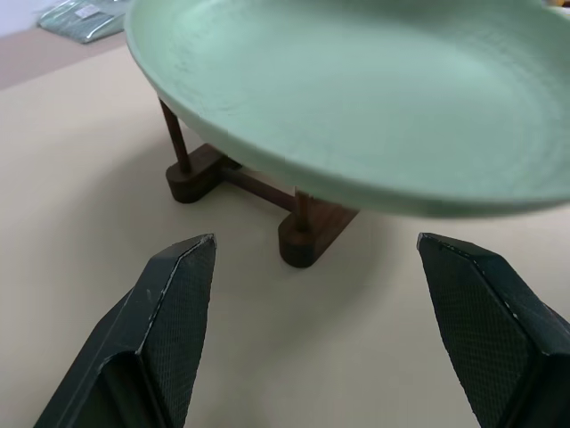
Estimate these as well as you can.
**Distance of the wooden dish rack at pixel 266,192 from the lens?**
213 millimeters

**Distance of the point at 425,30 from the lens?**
200 millimeters

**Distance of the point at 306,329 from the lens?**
161 millimeters

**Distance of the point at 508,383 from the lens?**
63 millimeters

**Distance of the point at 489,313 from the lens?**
67 millimeters

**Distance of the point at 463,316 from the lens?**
76 millimeters

